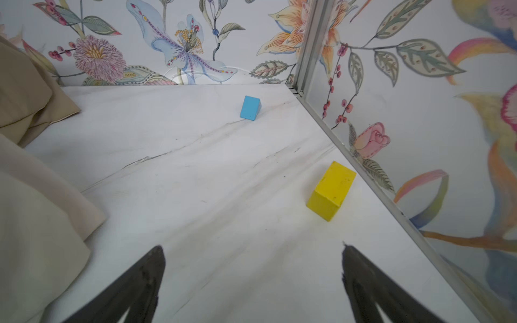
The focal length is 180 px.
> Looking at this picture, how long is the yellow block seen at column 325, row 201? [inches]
2.6
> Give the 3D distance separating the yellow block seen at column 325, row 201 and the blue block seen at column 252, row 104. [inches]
8.2
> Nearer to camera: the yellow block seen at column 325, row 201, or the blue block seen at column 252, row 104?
yellow block
